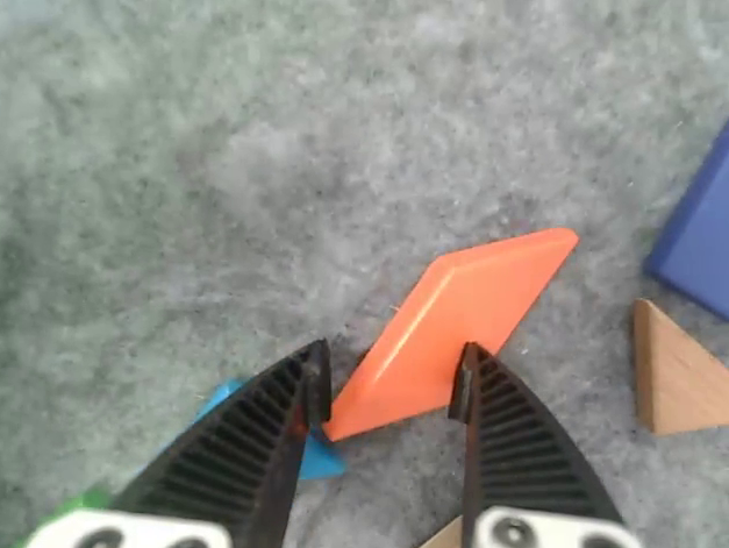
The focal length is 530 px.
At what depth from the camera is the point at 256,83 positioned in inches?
4.88

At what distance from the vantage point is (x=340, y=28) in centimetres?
12.3

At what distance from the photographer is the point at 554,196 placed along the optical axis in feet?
0.440

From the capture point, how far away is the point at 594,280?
0.139 meters

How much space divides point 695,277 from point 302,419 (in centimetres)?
10.3

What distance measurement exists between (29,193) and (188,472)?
7.9 cm

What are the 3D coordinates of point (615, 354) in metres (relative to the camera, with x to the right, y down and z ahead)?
(0.067, 0.021, 0.143)

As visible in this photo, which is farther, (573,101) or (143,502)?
(573,101)

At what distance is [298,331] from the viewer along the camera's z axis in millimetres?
132

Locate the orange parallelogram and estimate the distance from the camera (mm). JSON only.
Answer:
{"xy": [455, 315], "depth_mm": 129}

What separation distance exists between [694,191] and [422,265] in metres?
0.071

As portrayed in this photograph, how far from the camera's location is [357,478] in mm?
138

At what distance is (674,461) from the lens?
0.149m

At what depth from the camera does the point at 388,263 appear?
133mm

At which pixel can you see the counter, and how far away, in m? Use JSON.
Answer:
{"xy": [165, 135], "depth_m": 0.123}

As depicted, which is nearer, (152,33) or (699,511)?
(152,33)

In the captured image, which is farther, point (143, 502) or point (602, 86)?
point (602, 86)

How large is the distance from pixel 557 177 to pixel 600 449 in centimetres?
7.5

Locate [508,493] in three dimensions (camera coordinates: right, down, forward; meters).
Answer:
(0.022, 0.034, 0.083)
